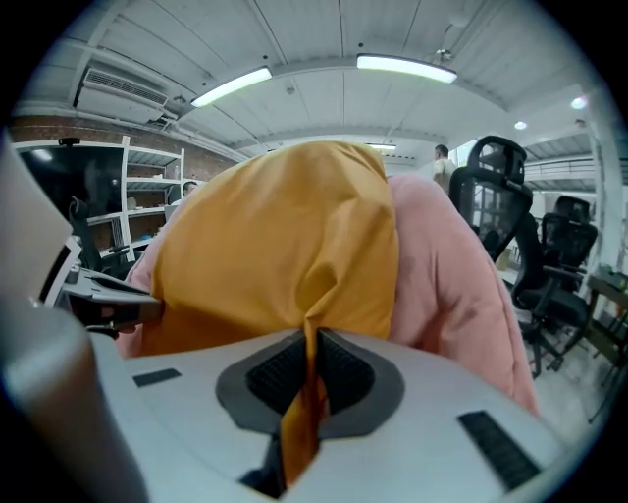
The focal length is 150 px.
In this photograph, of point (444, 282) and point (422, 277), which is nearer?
point (444, 282)

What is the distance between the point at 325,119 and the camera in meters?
2.533

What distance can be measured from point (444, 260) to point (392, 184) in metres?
0.209

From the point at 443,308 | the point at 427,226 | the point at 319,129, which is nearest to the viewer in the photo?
the point at 443,308

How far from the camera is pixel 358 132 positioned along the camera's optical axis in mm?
2764

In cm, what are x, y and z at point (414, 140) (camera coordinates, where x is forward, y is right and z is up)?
(272.6, 243.1, 280.6)

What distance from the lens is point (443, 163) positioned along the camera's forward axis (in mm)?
1176

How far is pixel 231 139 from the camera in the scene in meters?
2.895

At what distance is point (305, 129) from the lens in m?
2.894

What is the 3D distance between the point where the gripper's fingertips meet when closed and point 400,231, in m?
0.213

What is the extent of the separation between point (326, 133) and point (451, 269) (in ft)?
12.868

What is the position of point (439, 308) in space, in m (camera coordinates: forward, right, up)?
(0.147, 0.153, -0.068)

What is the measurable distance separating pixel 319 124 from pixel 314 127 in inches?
6.43

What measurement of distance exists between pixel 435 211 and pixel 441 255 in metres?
0.084

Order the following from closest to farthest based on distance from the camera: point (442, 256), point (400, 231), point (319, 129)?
point (442, 256) → point (400, 231) → point (319, 129)

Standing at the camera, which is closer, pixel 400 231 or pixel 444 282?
pixel 444 282

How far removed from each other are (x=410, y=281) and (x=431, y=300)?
3.9 cm

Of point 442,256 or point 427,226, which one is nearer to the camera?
point 442,256

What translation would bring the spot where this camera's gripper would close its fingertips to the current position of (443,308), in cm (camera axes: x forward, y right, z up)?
(3.6, 16.3, -1.4)

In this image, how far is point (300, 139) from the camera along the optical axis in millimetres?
3118

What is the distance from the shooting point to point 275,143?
10.682 ft

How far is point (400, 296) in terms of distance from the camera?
7.63 inches

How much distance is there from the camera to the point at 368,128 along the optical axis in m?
2.700

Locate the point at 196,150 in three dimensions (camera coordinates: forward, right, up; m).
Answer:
(2.339, -2.642, 2.292)
